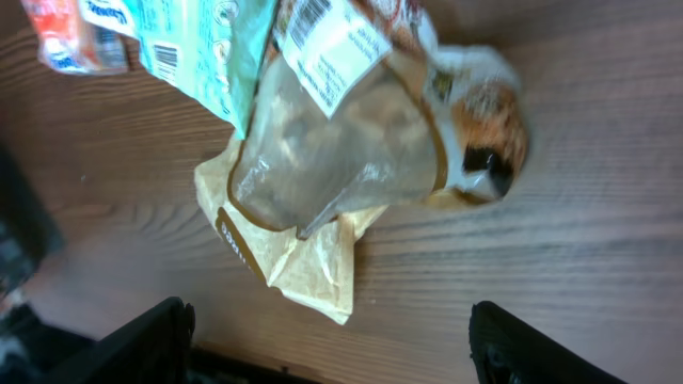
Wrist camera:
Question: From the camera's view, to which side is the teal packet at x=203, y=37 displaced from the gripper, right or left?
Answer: left

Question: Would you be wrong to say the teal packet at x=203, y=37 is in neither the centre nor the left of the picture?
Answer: yes

